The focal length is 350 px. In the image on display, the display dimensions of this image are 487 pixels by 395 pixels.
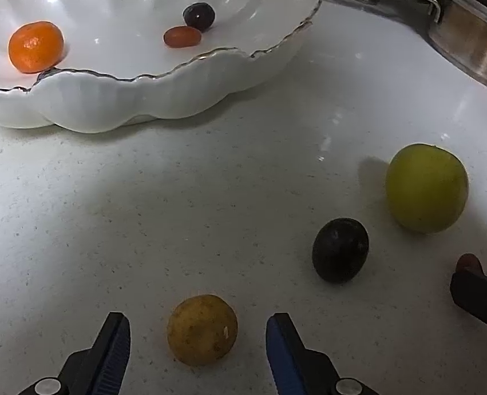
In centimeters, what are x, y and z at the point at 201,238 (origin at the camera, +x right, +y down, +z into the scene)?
(-2.0, 1.9, 16.7)

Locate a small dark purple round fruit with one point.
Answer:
(198,15)

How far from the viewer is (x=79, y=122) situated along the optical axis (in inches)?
6.31

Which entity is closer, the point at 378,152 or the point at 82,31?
the point at 378,152

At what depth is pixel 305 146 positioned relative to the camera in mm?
218

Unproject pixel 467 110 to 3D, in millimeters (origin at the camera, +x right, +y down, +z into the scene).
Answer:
(229, -92, 298)

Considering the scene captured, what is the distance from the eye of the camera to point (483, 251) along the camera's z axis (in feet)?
0.616

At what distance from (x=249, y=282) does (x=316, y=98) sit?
159mm

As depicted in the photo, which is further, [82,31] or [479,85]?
[479,85]

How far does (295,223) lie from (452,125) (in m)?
0.202

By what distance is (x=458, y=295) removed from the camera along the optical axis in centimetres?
14.4

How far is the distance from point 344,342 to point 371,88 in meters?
0.219

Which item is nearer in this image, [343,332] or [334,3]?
[343,332]

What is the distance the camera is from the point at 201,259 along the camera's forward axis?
0.523ft

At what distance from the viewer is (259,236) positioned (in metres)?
0.172

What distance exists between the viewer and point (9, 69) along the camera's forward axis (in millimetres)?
221

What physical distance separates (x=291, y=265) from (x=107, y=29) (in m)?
0.268

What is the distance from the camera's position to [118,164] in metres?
0.190

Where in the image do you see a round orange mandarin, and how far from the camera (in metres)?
(35, 46), 0.212 metres

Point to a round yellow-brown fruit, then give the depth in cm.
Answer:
(201, 329), 11.8 cm
